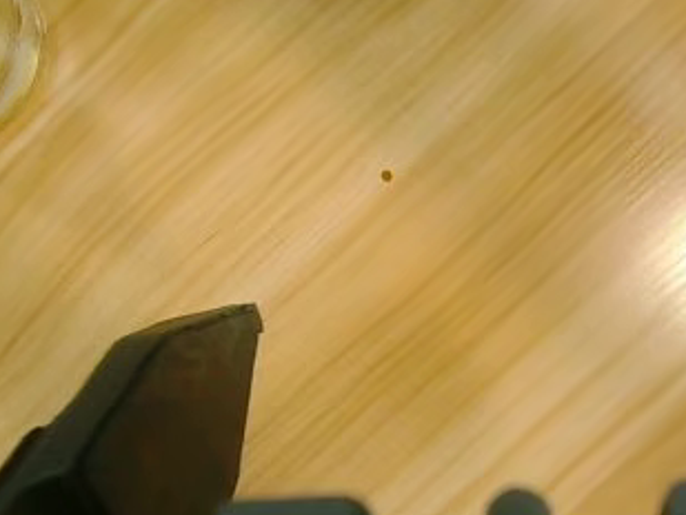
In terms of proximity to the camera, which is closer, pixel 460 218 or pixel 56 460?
pixel 56 460

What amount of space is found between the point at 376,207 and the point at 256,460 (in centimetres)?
9.8

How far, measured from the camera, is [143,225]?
0.25m

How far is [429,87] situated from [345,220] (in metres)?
0.05

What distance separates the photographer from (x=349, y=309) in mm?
234

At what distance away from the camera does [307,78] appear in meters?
0.24

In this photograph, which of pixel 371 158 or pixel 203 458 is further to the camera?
pixel 371 158

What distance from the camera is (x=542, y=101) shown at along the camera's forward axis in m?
0.23

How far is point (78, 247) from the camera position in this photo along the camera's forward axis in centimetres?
24.9

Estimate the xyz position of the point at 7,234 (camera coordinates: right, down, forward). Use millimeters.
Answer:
(-108, -6, 252)

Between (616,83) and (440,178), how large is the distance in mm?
70

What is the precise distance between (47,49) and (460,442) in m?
0.19

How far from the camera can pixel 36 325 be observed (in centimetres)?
25.0

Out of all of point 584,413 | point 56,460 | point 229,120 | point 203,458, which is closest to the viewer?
point 56,460

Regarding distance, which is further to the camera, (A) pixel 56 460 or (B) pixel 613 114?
(B) pixel 613 114

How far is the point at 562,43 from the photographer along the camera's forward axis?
0.743 ft

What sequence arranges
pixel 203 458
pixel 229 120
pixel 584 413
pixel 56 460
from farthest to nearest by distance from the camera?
1. pixel 229 120
2. pixel 584 413
3. pixel 203 458
4. pixel 56 460

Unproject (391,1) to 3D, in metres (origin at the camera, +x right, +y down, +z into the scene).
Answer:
(0.017, -0.085, 0.236)

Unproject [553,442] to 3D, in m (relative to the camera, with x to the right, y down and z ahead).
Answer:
(0.074, 0.066, 0.222)

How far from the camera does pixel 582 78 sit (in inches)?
8.85

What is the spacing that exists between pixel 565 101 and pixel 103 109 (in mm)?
154

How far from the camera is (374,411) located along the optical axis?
9.14 inches

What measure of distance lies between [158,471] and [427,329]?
14.9cm
